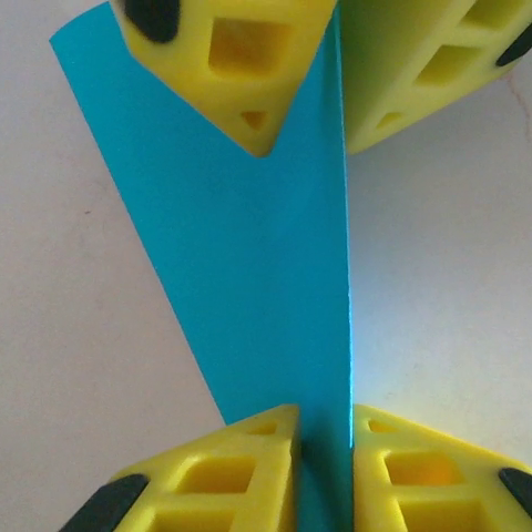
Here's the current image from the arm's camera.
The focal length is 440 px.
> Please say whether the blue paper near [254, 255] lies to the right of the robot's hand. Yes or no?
No
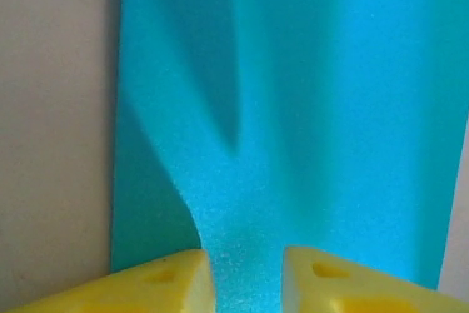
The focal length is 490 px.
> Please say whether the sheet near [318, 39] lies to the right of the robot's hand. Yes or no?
Yes
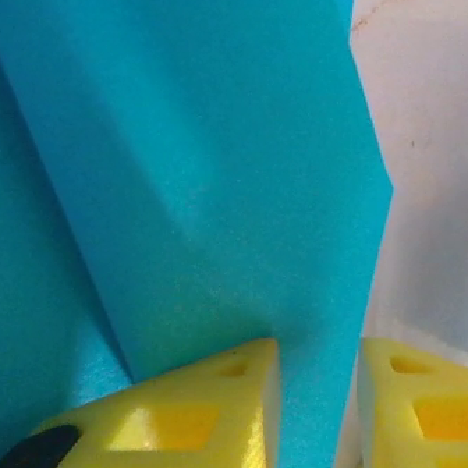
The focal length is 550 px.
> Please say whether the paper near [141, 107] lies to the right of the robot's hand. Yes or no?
No
